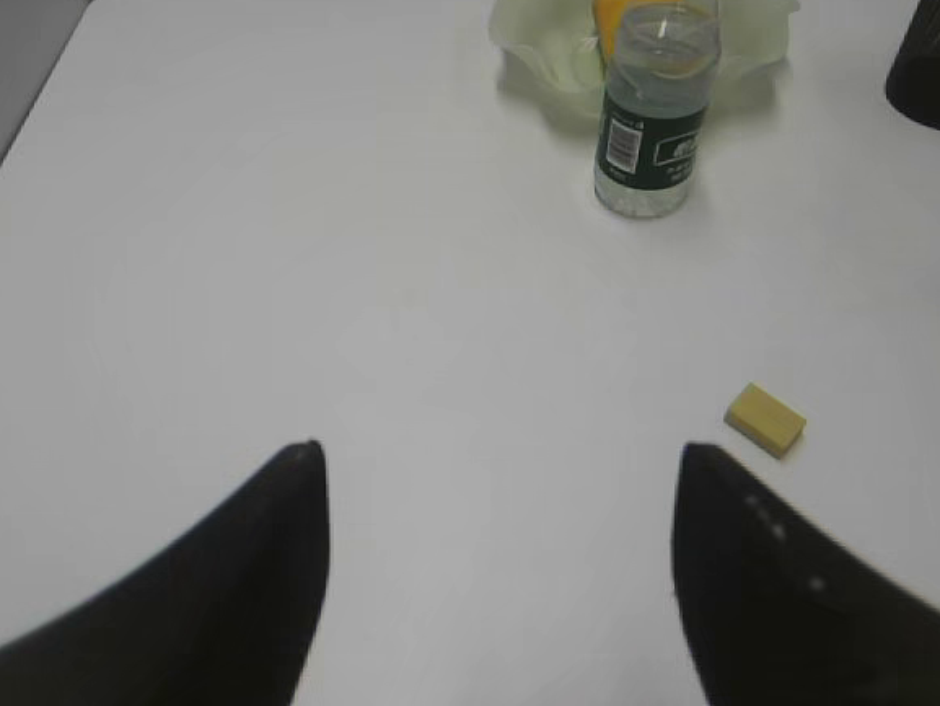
If the bottle at column 663, row 62 stays put, does the gripper need to shift left to align with it? (yes/no)
Answer:
no
Is the eraser at column 758, row 413 to the left of the parallel jaws? (yes/no)
Answer:
no
To get to the bottle at column 663, row 62, what vertical direction in the photo does the eraser at column 758, row 413 need to move in?
Answer:
up
